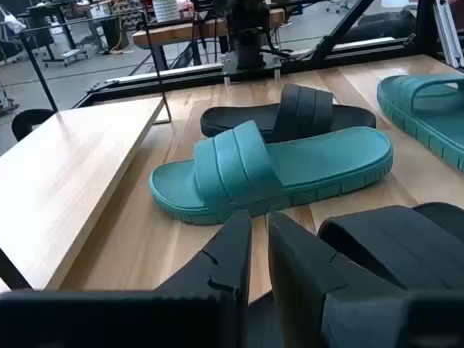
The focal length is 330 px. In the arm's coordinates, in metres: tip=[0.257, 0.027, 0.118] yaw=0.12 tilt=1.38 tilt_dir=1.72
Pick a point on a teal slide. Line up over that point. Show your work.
Teal slide: at (248, 174)
Where the gripper would land: below the picture
Offset right in the picture ≈ -0.012 m
Offset up in the picture ≈ 0.174 m
Picture right, in the arm's axes = (cos(yaw), sin(yaw)) = (cos(0.12), sin(0.12)) = (0.993, 0.120)
Picture up, in the arm's axes = (-sin(yaw), cos(yaw)) = (-0.120, 0.993)
Move = offset right × picture right + offset up × picture up = -0.012 × (0.993, 0.120) + 0.174 × (-0.120, 0.993) = (-0.033, 0.171) m
New position = tip + move = (0.257, 0.027) + (-0.033, 0.171) = (0.224, 0.198) m
Distance to move = √((-0.033)² + 0.171²) = 0.174 m
Already lined up (within 0.02 m)? 0.174 ≥ 0.02, so no
